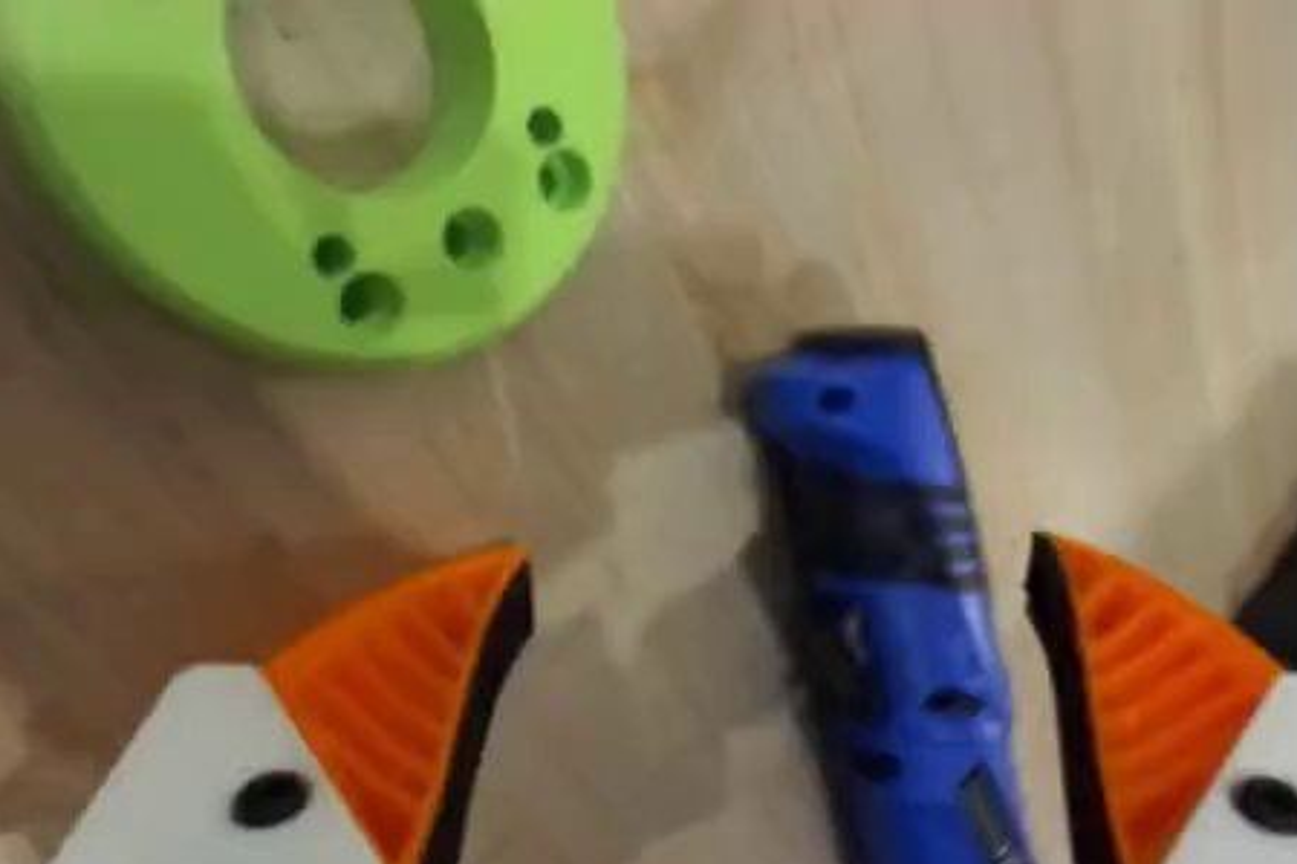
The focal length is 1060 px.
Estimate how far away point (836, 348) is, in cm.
22.1
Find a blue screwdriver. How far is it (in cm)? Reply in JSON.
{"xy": [894, 666], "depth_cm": 24.0}
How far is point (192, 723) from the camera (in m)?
0.148
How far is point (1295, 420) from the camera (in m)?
0.433
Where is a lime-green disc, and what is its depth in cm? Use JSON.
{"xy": [296, 183], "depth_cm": 14.4}
